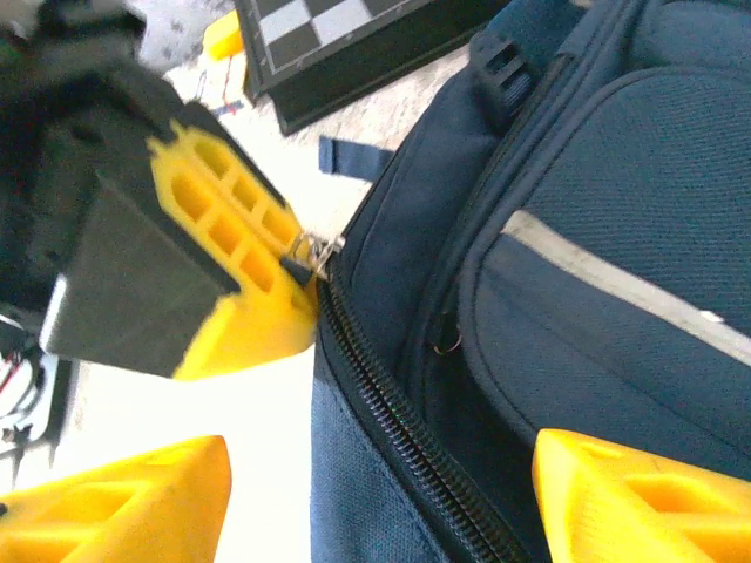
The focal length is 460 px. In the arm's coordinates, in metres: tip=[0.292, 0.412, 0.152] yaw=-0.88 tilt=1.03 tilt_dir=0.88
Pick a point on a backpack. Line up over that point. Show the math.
Backpack: pixel (541, 270)
Where the gripper would land: (436, 488)
Error right in the picture ~ 0.042 m
Error up in the picture ~ 0.066 m
Picture right, in the arm's axes = (cos(yaw), sin(yaw)) = (cos(-0.88), sin(-0.88)) = (0.637, -0.771)
Picture up, in the arm's axes = (-sin(yaw), cos(yaw)) = (0.771, 0.637)
Move = error right * picture right + error up * picture up = 0.042 * (0.637, -0.771) + 0.066 * (0.771, 0.637) = (0.078, 0.010) m
Target = tip + move = (0.292, 0.412) + (0.078, 0.010) = (0.370, 0.422) m
Distance to move = sqrt(0.078**2 + 0.010**2) = 0.079 m
Lined up before the move (within 0.02 m)? 0.079 >= 0.02, so no
